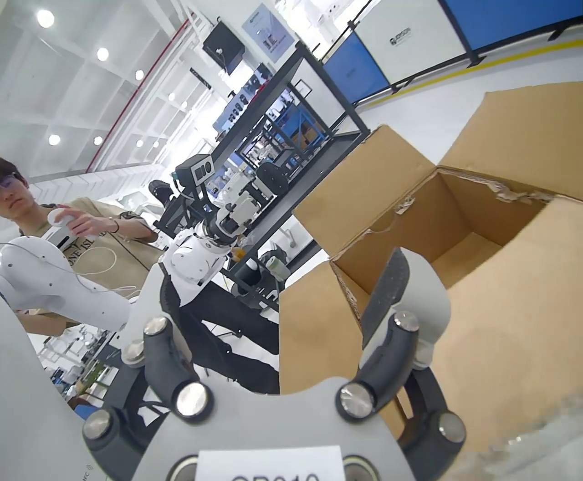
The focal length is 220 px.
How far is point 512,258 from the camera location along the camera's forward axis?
0.188m

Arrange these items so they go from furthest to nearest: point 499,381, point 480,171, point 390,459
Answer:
point 480,171 → point 499,381 → point 390,459

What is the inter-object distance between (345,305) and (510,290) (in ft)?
0.568

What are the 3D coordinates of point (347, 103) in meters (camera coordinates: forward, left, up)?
(0.690, -0.186, 0.432)

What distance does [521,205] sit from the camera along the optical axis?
226 millimetres

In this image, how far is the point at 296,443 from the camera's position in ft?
0.165

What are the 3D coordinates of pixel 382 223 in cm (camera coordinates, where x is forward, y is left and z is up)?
(38.4, -16.3, 2.4)

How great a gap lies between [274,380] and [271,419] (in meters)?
1.184

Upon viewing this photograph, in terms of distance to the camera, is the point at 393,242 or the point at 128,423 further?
the point at 393,242

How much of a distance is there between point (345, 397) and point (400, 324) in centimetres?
2.8

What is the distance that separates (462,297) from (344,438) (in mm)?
213

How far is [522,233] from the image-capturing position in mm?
192

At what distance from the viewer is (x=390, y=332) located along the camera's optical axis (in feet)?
0.228

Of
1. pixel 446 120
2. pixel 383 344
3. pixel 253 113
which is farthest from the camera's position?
pixel 446 120

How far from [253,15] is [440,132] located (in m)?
2.949

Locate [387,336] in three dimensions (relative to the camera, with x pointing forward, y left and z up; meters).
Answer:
(0.069, -0.031, -0.031)

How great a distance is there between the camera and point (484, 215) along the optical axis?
1.034 ft

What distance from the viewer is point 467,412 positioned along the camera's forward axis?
147 mm

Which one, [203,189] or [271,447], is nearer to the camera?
[271,447]

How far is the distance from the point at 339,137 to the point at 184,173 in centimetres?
80.9

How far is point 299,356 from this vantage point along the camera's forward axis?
290mm

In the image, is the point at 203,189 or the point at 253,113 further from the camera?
the point at 253,113

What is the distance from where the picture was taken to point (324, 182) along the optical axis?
40.8 centimetres
